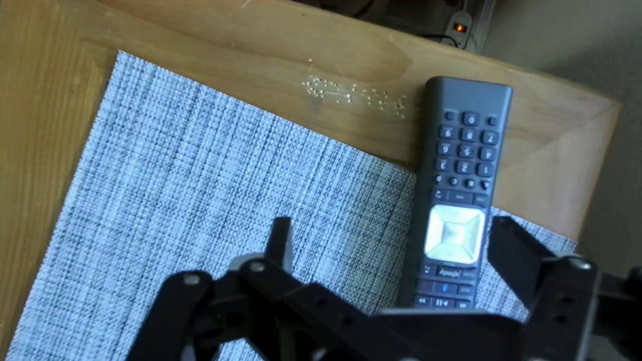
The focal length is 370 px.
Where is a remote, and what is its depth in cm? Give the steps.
Location: (467, 104)
Endpoints: (415, 190), (491, 200)
Size in the image = √((491 - 415)² + (200 - 190)²) = 77 px
True size ≈ 4.5 cm
Depth = focal length · true size / size in the image = 370 · 4.5 / 77 = 21.6 cm
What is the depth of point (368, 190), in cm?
25.1
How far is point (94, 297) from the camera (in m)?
0.254
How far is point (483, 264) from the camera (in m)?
0.254
